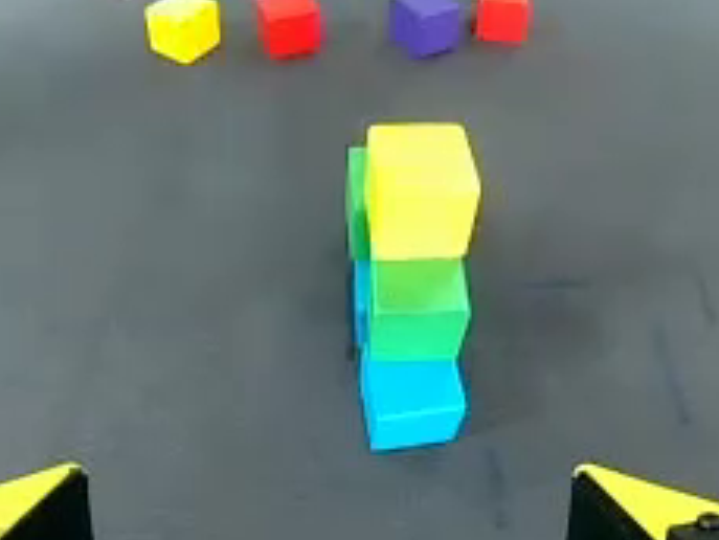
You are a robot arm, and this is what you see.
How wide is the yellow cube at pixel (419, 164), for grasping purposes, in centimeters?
3.2 cm
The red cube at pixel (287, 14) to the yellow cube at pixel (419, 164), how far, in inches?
8.0 in
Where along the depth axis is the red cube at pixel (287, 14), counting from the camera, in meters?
0.357 m
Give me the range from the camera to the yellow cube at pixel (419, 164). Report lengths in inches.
7.7 in
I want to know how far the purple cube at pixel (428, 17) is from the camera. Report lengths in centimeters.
35.6 cm
